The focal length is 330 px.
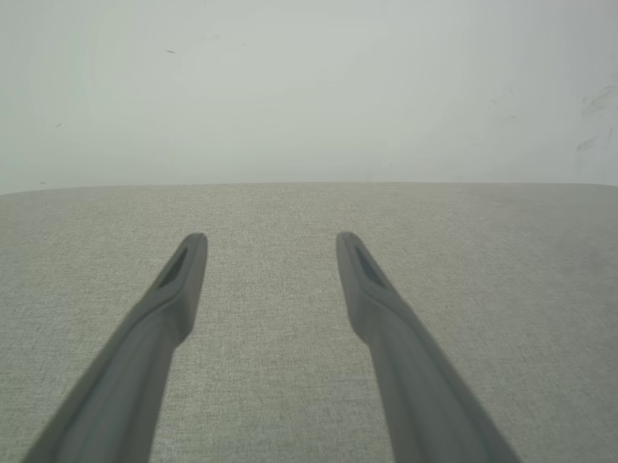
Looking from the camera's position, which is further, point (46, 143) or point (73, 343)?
point (46, 143)

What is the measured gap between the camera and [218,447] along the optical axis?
17.8 centimetres

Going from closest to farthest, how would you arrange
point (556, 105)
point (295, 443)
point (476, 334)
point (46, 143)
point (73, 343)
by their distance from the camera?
point (295, 443)
point (73, 343)
point (476, 334)
point (46, 143)
point (556, 105)

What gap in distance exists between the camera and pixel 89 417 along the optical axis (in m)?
0.053

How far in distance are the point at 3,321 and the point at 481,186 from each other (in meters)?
0.572

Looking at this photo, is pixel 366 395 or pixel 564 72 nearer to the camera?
pixel 366 395

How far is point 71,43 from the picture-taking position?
47.3cm

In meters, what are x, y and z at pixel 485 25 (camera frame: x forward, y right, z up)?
(0.567, 0.305, 0.357)

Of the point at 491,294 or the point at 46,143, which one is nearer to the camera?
the point at 491,294

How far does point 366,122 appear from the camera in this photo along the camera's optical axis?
2.047 feet

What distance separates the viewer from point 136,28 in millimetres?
479

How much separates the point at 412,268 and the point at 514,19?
543 mm

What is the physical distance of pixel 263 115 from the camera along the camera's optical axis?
58.4 centimetres

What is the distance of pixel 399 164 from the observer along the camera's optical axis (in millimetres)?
681

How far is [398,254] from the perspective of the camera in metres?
0.331

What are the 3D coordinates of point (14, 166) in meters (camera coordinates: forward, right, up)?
(0.557, -0.550, 0.122)

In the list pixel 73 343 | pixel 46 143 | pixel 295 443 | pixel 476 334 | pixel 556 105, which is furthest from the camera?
pixel 556 105

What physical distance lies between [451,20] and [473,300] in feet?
1.655

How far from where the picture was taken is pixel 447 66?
0.592 metres

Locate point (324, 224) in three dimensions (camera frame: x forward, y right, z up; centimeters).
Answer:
(37.0, 1.7, 0.9)

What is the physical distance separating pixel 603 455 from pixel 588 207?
37.0 cm

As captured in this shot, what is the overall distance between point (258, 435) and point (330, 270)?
0.492 feet

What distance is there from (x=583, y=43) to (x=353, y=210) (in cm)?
59.3
